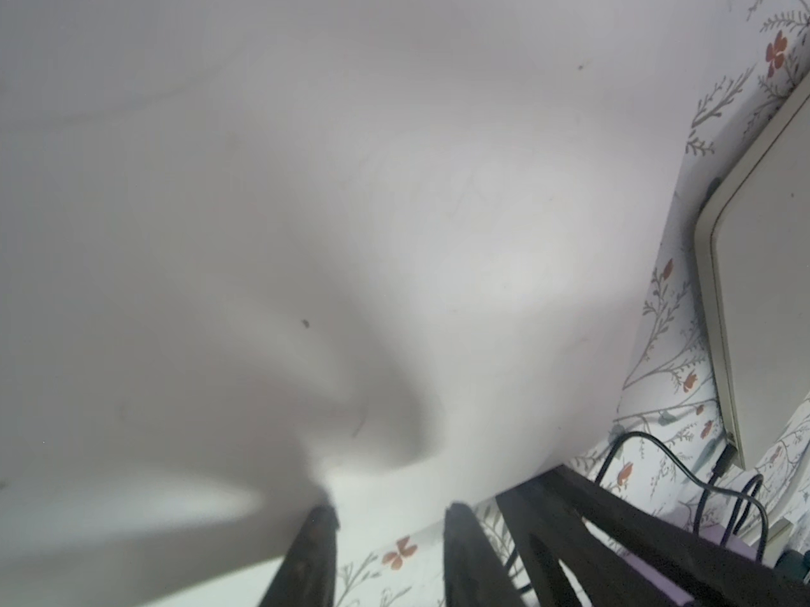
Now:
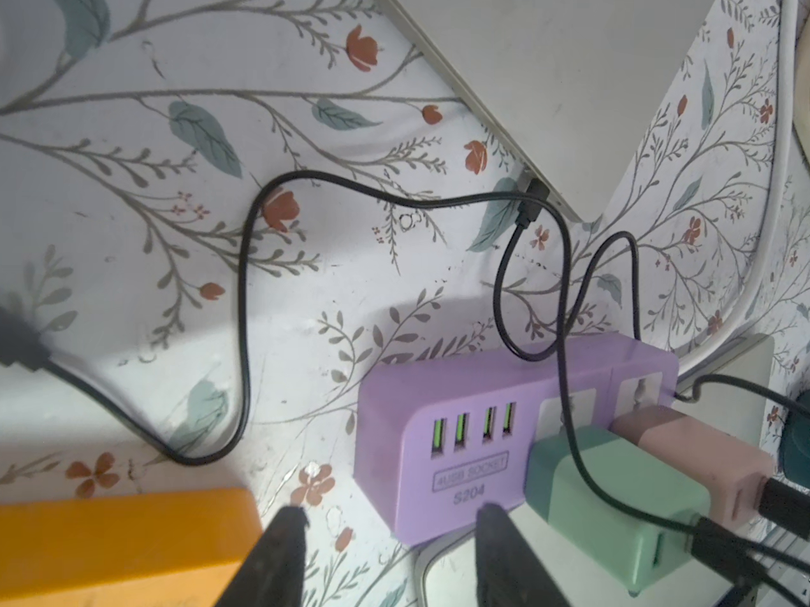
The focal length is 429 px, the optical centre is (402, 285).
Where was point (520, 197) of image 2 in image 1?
[719, 452]
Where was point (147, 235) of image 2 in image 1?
hidden
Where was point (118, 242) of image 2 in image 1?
hidden
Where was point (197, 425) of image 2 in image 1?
hidden
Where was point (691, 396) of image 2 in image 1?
hidden
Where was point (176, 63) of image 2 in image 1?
[624, 402]
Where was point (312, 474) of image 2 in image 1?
out of view
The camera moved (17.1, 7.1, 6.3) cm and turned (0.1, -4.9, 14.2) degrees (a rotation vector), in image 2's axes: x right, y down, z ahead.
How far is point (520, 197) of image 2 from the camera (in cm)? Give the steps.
Same point in image 1: (719, 452)
Lens distortion: small, but non-square pixels can throw off triangulation
Depth by eye ≈ 15.8 cm
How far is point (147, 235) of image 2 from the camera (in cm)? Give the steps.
Same point in image 1: hidden, so can't triangulate
Depth by eye ≈ 11.0 cm
